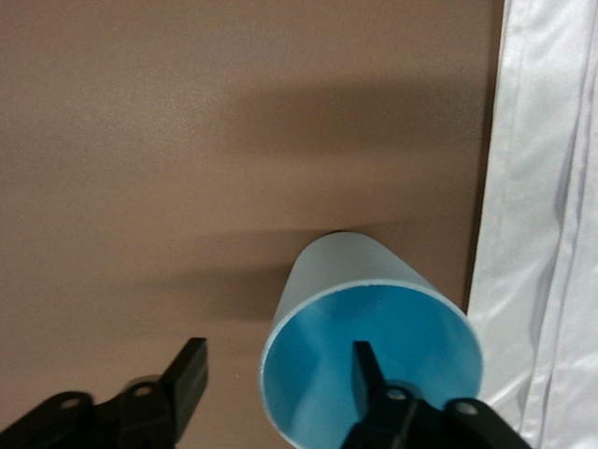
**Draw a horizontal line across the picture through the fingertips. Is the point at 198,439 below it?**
yes

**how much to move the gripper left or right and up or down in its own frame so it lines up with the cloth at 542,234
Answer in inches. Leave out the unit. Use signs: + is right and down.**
[5.5, -2.2]

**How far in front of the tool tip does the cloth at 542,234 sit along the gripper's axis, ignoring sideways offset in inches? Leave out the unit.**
1.3

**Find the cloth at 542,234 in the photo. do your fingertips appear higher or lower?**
lower

